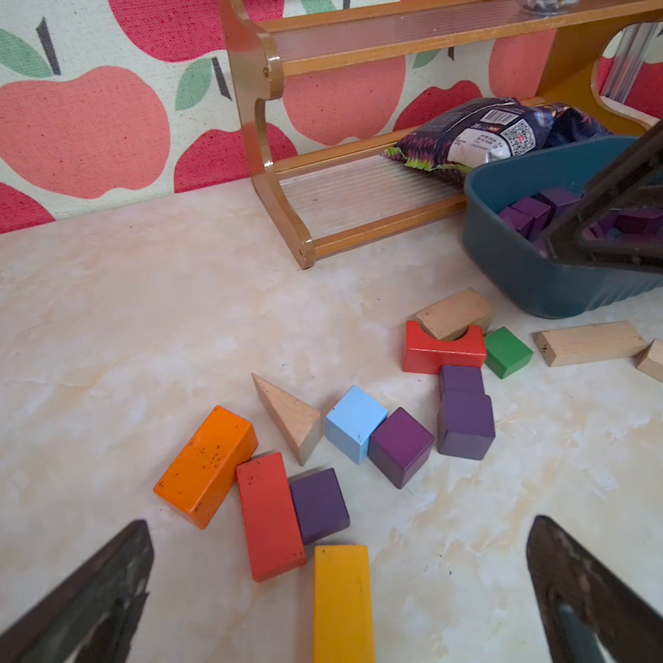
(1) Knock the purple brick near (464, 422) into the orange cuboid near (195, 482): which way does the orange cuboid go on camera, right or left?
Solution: Left
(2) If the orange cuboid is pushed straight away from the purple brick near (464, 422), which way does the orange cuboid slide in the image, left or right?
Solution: Left
